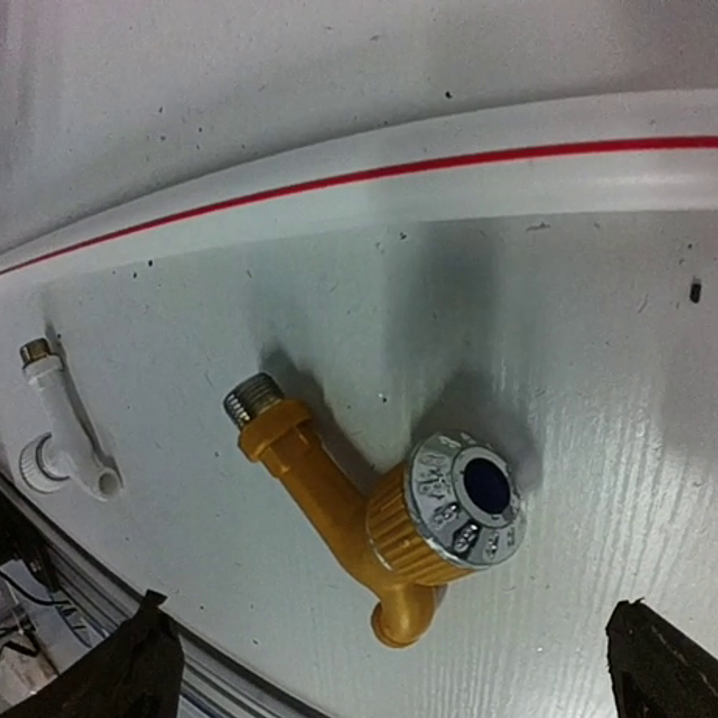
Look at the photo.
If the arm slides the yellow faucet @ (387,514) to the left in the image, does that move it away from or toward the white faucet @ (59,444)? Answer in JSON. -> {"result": "toward"}
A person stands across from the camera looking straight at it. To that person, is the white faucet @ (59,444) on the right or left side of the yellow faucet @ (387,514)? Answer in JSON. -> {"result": "right"}
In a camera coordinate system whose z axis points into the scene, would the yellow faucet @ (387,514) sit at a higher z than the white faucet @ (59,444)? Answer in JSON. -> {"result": "no"}
